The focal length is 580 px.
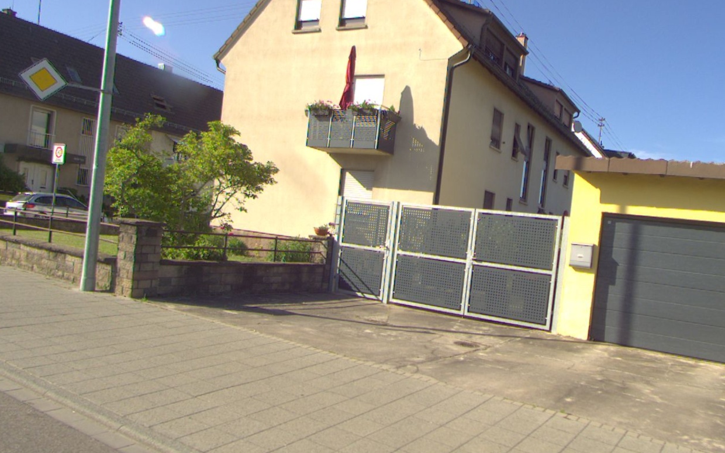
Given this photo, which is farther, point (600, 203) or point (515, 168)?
point (515, 168)

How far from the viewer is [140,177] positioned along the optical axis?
587 inches

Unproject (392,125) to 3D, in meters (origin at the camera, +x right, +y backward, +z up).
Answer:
(0.90, -17.07, 2.85)

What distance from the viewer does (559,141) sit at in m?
26.4

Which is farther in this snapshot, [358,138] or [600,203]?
[358,138]

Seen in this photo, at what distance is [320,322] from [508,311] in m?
3.64

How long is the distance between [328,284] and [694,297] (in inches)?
281

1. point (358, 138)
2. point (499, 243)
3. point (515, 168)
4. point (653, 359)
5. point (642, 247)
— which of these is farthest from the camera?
point (515, 168)

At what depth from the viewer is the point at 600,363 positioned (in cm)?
769

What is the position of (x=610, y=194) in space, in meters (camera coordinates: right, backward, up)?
(4.15, -9.29, 0.52)

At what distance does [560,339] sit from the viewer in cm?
935

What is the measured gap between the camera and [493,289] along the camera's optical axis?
411 inches

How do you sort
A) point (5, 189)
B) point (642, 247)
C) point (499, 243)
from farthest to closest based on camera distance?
point (5, 189)
point (499, 243)
point (642, 247)

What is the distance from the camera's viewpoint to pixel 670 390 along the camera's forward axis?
6.40m

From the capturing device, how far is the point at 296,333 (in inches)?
296

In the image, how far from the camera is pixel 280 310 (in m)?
9.34

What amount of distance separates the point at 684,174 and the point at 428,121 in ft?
29.3

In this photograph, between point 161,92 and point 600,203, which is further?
point 161,92

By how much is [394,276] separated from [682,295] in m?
5.32

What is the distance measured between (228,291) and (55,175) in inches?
1103

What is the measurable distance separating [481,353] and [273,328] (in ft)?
9.16

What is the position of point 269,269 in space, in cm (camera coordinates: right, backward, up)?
(-171, -1109, -78)

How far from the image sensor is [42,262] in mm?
10350
